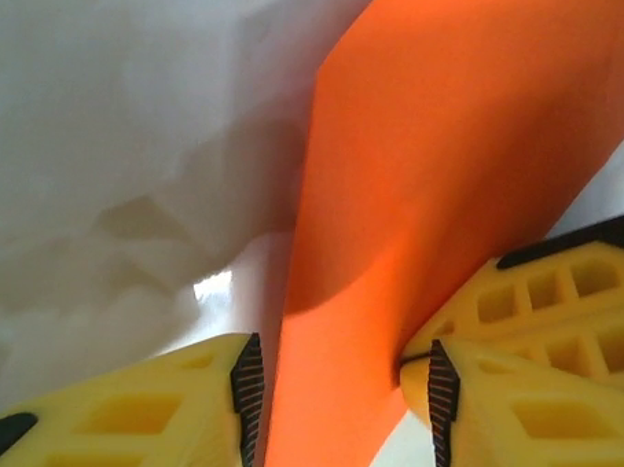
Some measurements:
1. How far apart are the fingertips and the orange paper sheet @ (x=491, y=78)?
approximately 7.5 centimeters
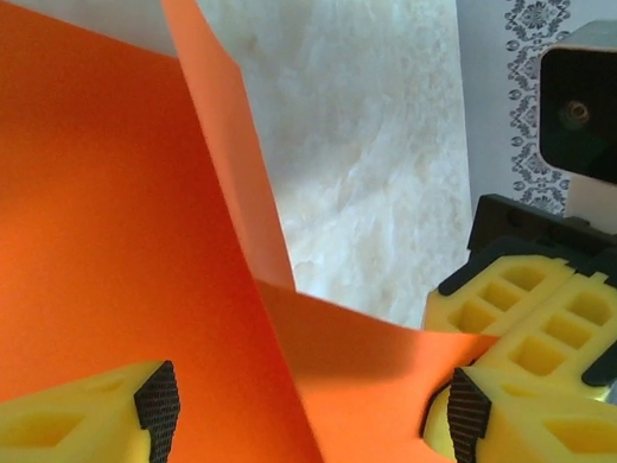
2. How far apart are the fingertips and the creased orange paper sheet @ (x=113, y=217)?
approximately 10.0 centimeters
